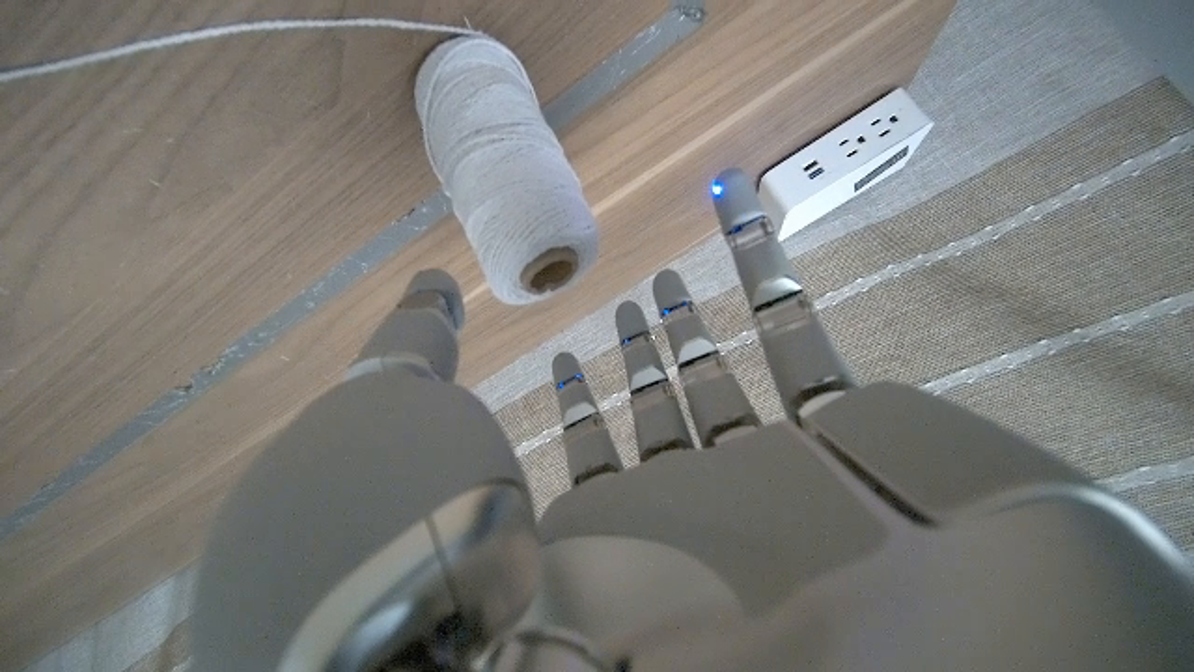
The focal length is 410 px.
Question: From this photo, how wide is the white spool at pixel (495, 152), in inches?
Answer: 1.8in

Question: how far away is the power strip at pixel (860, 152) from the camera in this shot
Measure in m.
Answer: 0.368m

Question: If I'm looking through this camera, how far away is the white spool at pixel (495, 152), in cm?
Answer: 15.1cm

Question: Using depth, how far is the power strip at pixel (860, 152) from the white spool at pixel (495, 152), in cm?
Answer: 36.3cm

